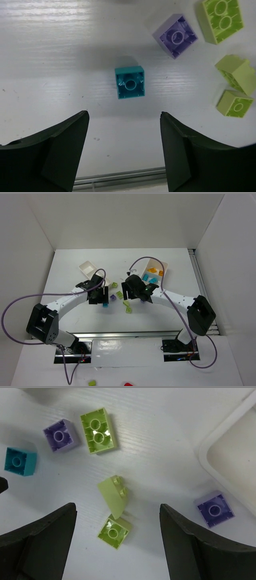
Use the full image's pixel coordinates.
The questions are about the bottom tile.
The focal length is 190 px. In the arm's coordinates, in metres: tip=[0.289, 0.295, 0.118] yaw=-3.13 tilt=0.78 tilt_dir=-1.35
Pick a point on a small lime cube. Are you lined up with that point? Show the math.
Small lime cube: pixel (115, 533)
Going straight down, the gripper lands at: (136, 489)
Gap right in the image ≈ -0.025 m
Gap up in the image ≈ -0.055 m
Image right, in the arm's axes = (cos(yaw), sin(yaw)) = (cos(-3.13), sin(-3.13)) = (-1.000, -0.012)
Image up, in the arm's axes = (-sin(yaw), cos(yaw)) = (0.012, -1.000)
Move = gap right × image right + gap up × image up = -0.025 × (-1.000, -0.012) + (-0.055) × (0.012, -1.000) = (0.024, 0.055) m
Target = tip + move = (0.289, 0.295) + (0.024, 0.055) = (0.313, 0.350) m
Length of the move = √(0.024² + 0.055²) = 0.060 m
Lined up (within 0.02 m)? 0.060 ≥ 0.02, so no
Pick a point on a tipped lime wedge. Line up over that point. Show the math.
Tipped lime wedge: pixel (114, 495)
Going straight down, the gripper lands at: (136, 489)
Gap right in the image ≈ -0.021 m
Gap up in the image ≈ -0.004 m
Image right, in the arm's axes = (cos(yaw), sin(yaw)) = (cos(-3.13), sin(-3.13)) = (-1.000, -0.012)
Image up, in the arm's axes = (-sin(yaw), cos(yaw)) = (0.012, -1.000)
Move = gap right × image right + gap up × image up = -0.021 × (-1.000, -0.012) + (-0.004) × (0.012, -1.000) = (0.021, 0.004) m
Target = tip + move = (0.289, 0.295) + (0.021, 0.004) = (0.310, 0.299) m
Length of the move = √(0.021² + 0.004²) = 0.021 m
Lined up to begin with (within 0.02 m)? 0.021 ≥ 0.02, so no
